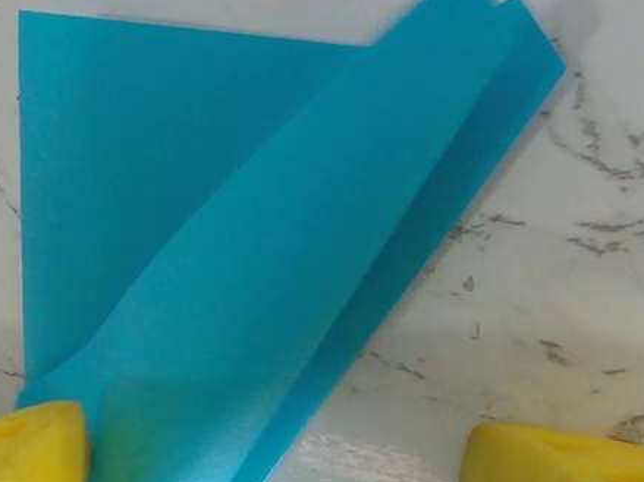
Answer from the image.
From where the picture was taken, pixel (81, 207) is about 107 mm away.
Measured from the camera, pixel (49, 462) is 79 mm away.
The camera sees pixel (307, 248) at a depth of 87 mm.
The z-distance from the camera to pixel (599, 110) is 79 mm.
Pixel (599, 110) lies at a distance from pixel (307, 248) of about 44 mm.
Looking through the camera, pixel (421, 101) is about 81 mm away.
